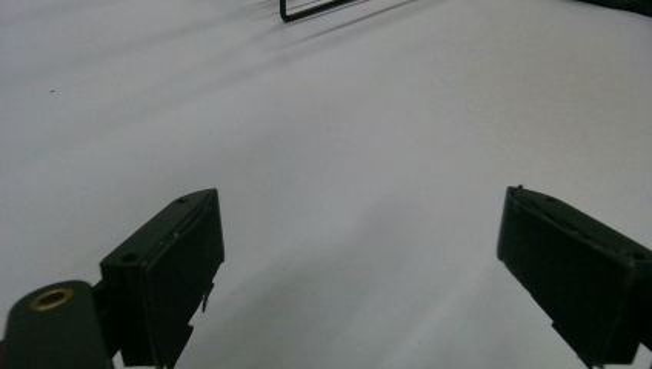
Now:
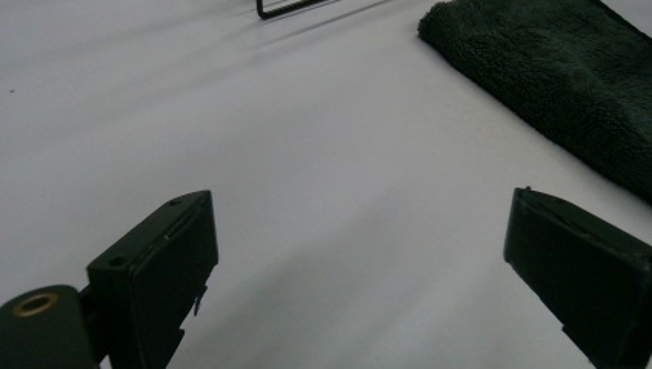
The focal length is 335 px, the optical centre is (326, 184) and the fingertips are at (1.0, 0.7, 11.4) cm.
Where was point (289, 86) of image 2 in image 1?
[314, 85]
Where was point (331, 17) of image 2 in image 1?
[354, 18]
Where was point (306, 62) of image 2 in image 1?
[330, 62]
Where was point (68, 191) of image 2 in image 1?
[97, 189]
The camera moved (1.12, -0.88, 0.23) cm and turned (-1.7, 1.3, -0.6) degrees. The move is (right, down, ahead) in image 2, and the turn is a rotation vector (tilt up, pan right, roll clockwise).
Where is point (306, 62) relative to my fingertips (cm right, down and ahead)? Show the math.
In image 1: (330, 62)
Lens distortion: small
Without the rotation = (330, 62) rotated by (1.7, -1.3, 0.6) degrees = (324, 51)
Shift in x = 324 - 306 = 18 px
Pixels from centre = 324 - 326 = -2 px
Depth = (focal length * move right - pixels from centre * move ahead) / shift = (335 * 1.12 - (-2) * 0.23) / 18 = (375.2 - (-0.46)) / 18 = 375.66 / 18 = 20.9 cm
Right of the camera = (x - centre x) * depth / focal length = (306 - 326) * 20.9 / 335 = -1.2 cm
Down from the camera = (y - centre y) * depth / focal length = (62 - 184) * 20.9 / 335 = -7.6 cm
Offset = (right, down, depth) - fingertips = (-1.2, -7.6, 20.9) - (1.0, 0.7, 11.4) = (-2.2, -8.3, 9.5) cm
Between the fingers? no
